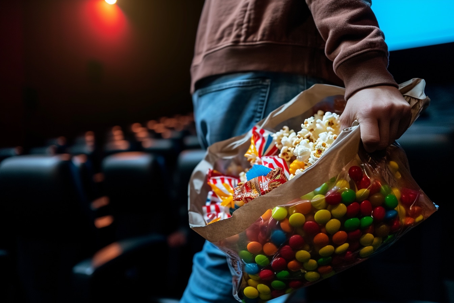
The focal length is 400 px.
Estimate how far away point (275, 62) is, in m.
0.76
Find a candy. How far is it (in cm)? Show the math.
Pixel: (258, 186)
Endpoints: (232, 198), (283, 174)
Span in pixels = sqrt((283 - 232)**2 + (198 - 174)**2) = 56 px
Physical span ~ 9.6 cm
Distance from the camera = focal length * physical span / span in pixels = 400 * 9.6 / 56 = 68.6 cm
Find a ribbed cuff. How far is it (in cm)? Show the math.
Pixel: (365, 72)
Endpoints: (339, 76), (386, 69)
Span in pixels = sqrt((386 - 339)**2 + (76 - 69)**2) = 48 px
Physical span ~ 7.7 cm
Distance from the camera = focal length * physical span / span in pixels = 400 * 7.7 / 48 = 64.2 cm
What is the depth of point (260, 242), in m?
0.64
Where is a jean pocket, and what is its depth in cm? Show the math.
Pixel: (229, 108)
Endpoints: (196, 126), (270, 85)
Span in pixels = sqrt((270 - 196)**2 + (126 - 85)**2) = 85 px
Physical span ~ 17.4 cm
Distance from the camera = focal length * physical span / span in pixels = 400 * 17.4 / 85 = 81.9 cm
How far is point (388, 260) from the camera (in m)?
1.07
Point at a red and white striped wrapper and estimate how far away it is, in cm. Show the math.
Pixel: (263, 142)
Endpoints: (253, 126), (271, 155)
Span in pixels = sqrt((271 - 253)**2 + (155 - 126)**2) = 34 px
Physical span ~ 6.4 cm
Distance from the camera = focal length * physical span / span in pixels = 400 * 6.4 / 34 = 75.3 cm
